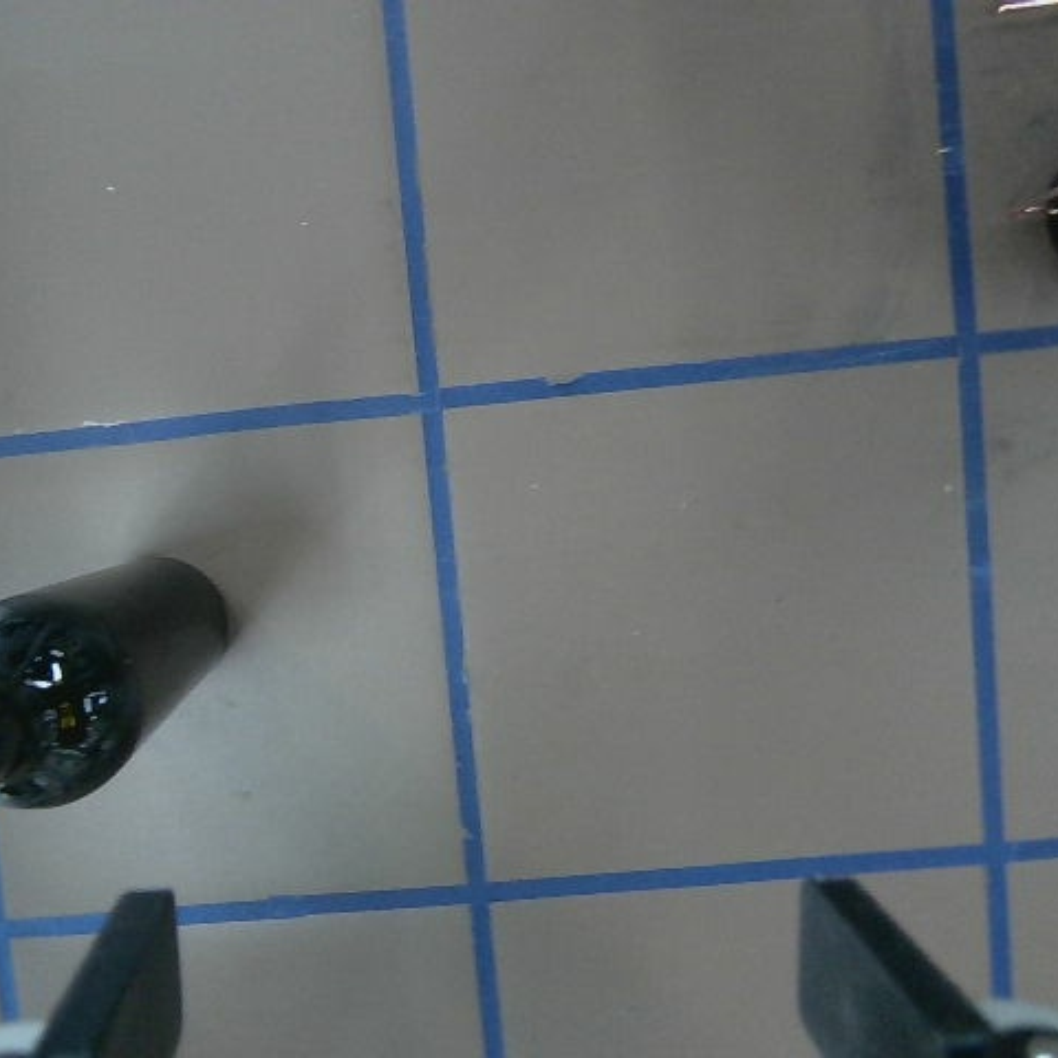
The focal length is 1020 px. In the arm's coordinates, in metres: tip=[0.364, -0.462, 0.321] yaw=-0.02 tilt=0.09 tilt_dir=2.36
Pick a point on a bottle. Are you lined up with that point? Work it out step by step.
Bottle: at (56, 677)
Going straight down, the gripper lands at: (480, 630)
Offset right in the picture ≈ -0.135 m
Offset up in the picture ≈ 0.008 m, after correcting for the viewing angle (in raw pixels, the point is below the landing spot)
Picture right, in the arm's axes = (cos(yaw), sin(yaw)) = (cos(-0.02), sin(-0.02)) = (1.000, -0.020)
Picture up, in the arm's axes = (-sin(yaw), cos(yaw)) = (0.020, 1.000)
Move = offset right × picture right + offset up × picture up = -0.135 × (1.000, -0.020) + 0.008 × (0.020, 1.000) = (-0.135, 0.011) m
Goal = tip + move = (0.364, -0.462) + (-0.135, 0.011) = (0.229, -0.451) m
Distance to move = √((-0.135)² + 0.011²) = 0.135 m
Lined up (within 0.02 m)? 0.135 ≥ 0.02, so no
